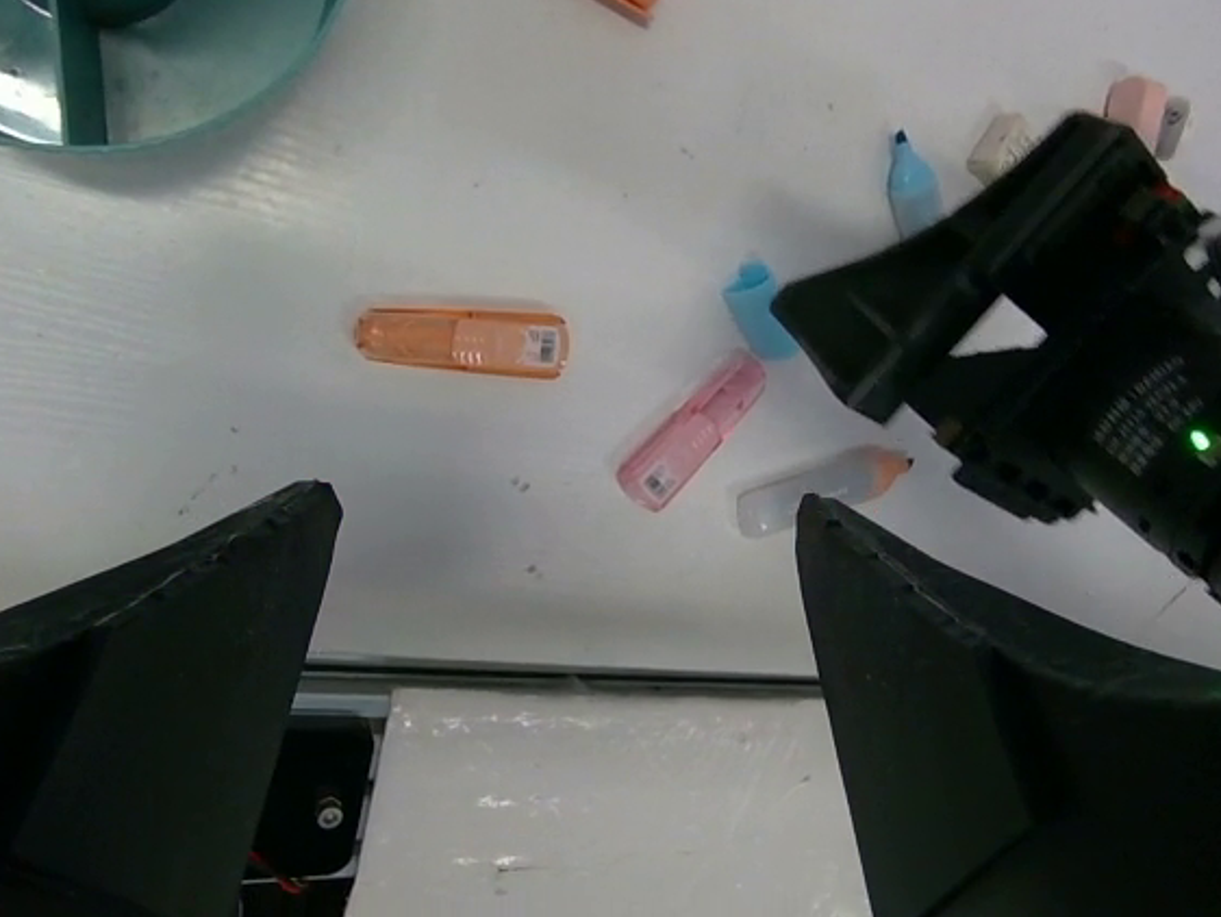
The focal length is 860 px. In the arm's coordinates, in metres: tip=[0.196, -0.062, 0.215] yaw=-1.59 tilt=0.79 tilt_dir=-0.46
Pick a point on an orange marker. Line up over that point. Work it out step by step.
Orange marker: pixel (520, 344)
Where the gripper would land: (375, 365)
Error right in the image: about 0.056 m
Error up in the image: about 0.007 m
Image right, in the arm's axes = (cos(yaw), sin(yaw)) = (cos(-1.59), sin(-1.59)) = (-0.019, -1.000)
Image up, in the arm's axes = (-sin(yaw), cos(yaw)) = (1.000, -0.019)
Move = error right * image right + error up * image up = 0.056 * (-0.019, -1.000) + 0.007 * (1.000, -0.019) = (0.006, -0.056) m
Goal = tip + move = (0.196, -0.062) + (0.006, -0.056) = (0.202, -0.118) m
Distance to move = sqrt(0.006^2 + (-0.056)^2) = 0.056 m
Lined up already (within 0.02 m)? 0.056 >= 0.02, so no
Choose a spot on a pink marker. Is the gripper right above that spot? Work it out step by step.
Pink marker: pixel (661, 468)
Where the gripper would land: (375, 365)
Error right in the image: about 0.122 m
Error up in the image: about -0.051 m
Image right, in the arm's axes = (cos(yaw), sin(yaw)) = (cos(-1.59), sin(-1.59)) = (-0.019, -1.000)
Image up, in the arm's axes = (-sin(yaw), cos(yaw)) = (1.000, -0.019)
Move = error right * image right + error up * image up = 0.122 * (-0.019, -1.000) + (-0.051) * (1.000, -0.019) = (-0.053, -0.121) m
Goal = tip + move = (0.196, -0.062) + (-0.053, -0.121) = (0.143, -0.183) m
Distance to move = sqrt((-0.053)^2 + (-0.121)^2) = 0.132 m
Lined up (within 0.02 m)? 0.132 >= 0.02, so no
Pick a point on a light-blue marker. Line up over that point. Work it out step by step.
Light-blue marker: pixel (911, 185)
Where the gripper would land: (375, 365)
Error right in the image: about 0.251 m
Error up in the image: about 0.076 m
Image right, in the arm's axes = (cos(yaw), sin(yaw)) = (cos(-1.59), sin(-1.59)) = (-0.019, -1.000)
Image up, in the arm's axes = (-sin(yaw), cos(yaw)) = (1.000, -0.019)
Move = error right * image right + error up * image up = 0.251 * (-0.019, -1.000) + 0.076 * (1.000, -0.019) = (0.071, -0.252) m
Goal = tip + move = (0.196, -0.062) + (0.071, -0.252) = (0.267, -0.314) m
Distance to move = sqrt(0.071^2 + (-0.252)^2) = 0.262 m
Lined up already (within 0.02 m)? 0.262 >= 0.02, so no
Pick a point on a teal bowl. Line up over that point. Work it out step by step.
Teal bowl: pixel (129, 24)
Where the gripper would land: (375, 365)
Error right in the image: about -0.075 m
Error up in the image: about 0.114 m
Image right, in the arm's axes = (cos(yaw), sin(yaw)) = (cos(-1.59), sin(-1.59)) = (-0.019, -1.000)
Image up, in the arm's axes = (-sin(yaw), cos(yaw)) = (1.000, -0.019)
Move = error right * image right + error up * image up = -0.075 * (-0.019, -1.000) + 0.114 * (1.000, -0.019) = (0.115, 0.073) m
Goal = tip + move = (0.196, -0.062) + (0.115, 0.073) = (0.311, 0.011) m
Distance to move = sqrt(0.115^2 + 0.073^2) = 0.136 m
Lined up already (within 0.02 m)? 0.136 >= 0.02, so no
